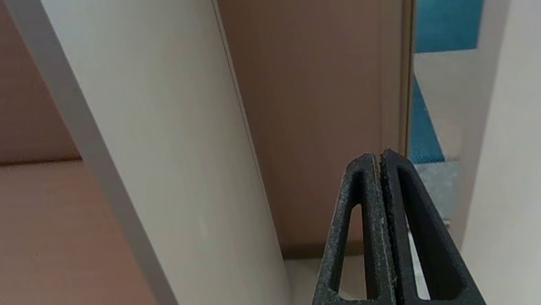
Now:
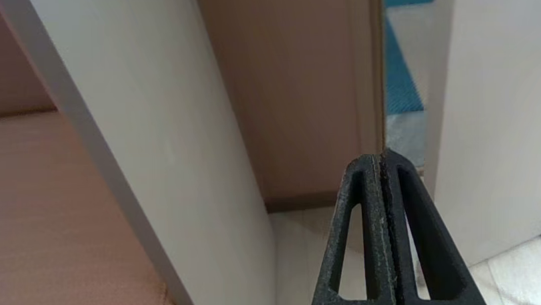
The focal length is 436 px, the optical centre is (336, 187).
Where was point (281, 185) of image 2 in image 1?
[298, 232]
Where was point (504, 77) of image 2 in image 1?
[535, 156]
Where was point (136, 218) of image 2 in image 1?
[167, 301]
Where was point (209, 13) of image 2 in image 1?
[242, 72]
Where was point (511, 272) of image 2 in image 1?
out of view
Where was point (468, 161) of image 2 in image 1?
[493, 233]
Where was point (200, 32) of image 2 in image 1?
[232, 93]
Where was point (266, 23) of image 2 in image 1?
[296, 82]
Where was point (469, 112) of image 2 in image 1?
[497, 188]
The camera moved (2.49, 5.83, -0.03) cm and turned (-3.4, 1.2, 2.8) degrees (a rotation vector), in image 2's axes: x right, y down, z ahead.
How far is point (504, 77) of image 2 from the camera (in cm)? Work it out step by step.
Match in image 1: (535, 156)
Lens distortion: small
Corrected for the turn = (535, 156) rotated by (3.4, -1.2, -2.8) degrees = (523, 121)
Parallax in y = 121 - 77 = 44 px
Pixels from centre = 121 - 187 = -66 px
Depth = (focal length * move down - pixels from centre * move ahead) / parallax = (436 * 5.83 - (-66) * (-0.03)) / 44 = (2541.88 - 1.98) / 44 = 2539.9 / 44 = 57.7 cm
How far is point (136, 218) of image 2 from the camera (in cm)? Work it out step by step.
Match in image 1: (167, 301)
Lens distortion: small
Corrected for the turn = (167, 301) rotated by (3.4, -1.2, -2.8) degrees = (164, 283)
Parallax in y = 283 - 218 = 65 px
Pixels from centre = 283 - 187 = 96 px
Depth = (focal length * move down - pixels from centre * move ahead) / parallax = (436 * 5.83 - 96 * (-0.03)) / 65 = (2541.88 - (-2.88)) / 65 = 2544.76 / 65 = 39.2 cm
